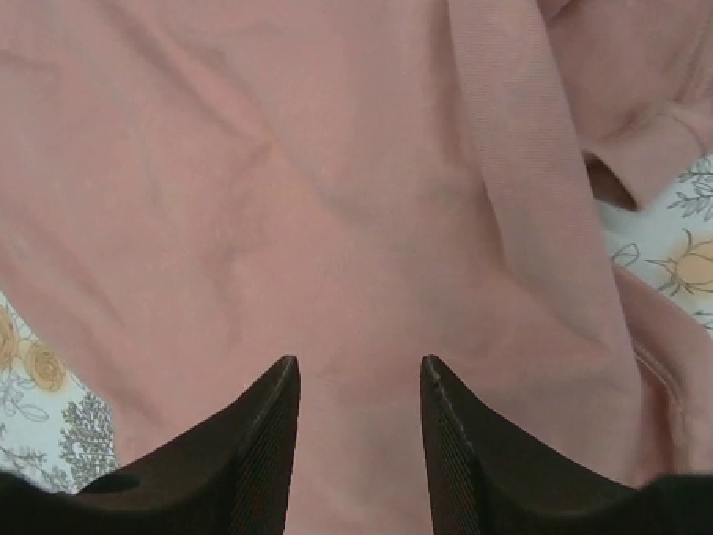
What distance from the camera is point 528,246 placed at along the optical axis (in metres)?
0.17

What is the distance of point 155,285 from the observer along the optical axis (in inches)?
11.09

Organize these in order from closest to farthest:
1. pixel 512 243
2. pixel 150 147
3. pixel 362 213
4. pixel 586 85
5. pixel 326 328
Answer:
pixel 512 243
pixel 586 85
pixel 362 213
pixel 326 328
pixel 150 147

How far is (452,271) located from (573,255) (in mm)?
43

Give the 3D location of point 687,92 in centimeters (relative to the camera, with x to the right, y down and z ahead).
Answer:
(10.1, -5.3, 18.8)

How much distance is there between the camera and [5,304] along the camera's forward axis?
32.5 cm

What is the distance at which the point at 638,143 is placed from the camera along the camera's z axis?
172mm

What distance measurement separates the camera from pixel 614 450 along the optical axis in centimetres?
18.4

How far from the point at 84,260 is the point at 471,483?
0.27 metres

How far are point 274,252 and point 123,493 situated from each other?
0.19 metres

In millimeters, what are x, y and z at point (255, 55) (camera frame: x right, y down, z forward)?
(-39, -83, 245)

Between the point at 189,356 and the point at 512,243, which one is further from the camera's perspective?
the point at 189,356

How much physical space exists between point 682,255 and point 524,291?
5.4 centimetres

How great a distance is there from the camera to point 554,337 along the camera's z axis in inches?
7.31

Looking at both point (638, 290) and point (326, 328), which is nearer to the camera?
point (638, 290)

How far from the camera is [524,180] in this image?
167 mm

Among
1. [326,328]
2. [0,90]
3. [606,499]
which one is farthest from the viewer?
[0,90]

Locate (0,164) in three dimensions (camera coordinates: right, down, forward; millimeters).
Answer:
(-178, -52, 311)

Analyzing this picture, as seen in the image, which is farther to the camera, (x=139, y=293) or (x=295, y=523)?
(x=139, y=293)

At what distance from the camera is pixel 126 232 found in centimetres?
28.4

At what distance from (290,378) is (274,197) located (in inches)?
5.20

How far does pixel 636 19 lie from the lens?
0.627 ft

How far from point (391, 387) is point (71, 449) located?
18.9cm
